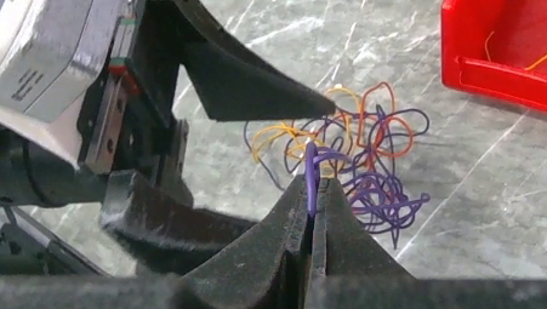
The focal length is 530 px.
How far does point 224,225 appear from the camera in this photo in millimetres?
234

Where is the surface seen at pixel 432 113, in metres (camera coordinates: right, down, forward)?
(0.127, -0.033, 0.407)

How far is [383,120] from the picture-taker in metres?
0.43

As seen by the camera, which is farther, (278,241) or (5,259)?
(5,259)

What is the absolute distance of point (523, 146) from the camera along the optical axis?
36.3cm

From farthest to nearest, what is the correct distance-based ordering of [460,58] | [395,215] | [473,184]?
[395,215] → [473,184] → [460,58]

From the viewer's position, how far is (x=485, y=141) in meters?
0.38

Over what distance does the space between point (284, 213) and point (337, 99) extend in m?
0.36

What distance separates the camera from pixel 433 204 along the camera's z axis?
1.286ft

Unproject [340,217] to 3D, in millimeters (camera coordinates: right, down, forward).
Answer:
(14, 13, 106)

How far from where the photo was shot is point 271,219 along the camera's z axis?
0.11 m

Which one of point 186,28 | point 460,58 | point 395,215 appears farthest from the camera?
point 395,215

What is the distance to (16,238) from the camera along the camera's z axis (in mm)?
650

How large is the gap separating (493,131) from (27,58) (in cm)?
31.8

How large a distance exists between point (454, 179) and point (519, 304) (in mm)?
376

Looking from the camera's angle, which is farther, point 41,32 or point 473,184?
point 473,184

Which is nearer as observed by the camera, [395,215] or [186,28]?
[186,28]

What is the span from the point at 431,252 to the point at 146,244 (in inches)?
9.79

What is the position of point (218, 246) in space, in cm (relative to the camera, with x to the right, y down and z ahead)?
(-2.2, 3.8, 22.9)

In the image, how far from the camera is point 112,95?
21.8 cm

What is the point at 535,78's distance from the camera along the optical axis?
32.3 centimetres

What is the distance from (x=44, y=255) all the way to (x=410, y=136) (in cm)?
43.1

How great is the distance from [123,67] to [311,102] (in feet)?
0.38
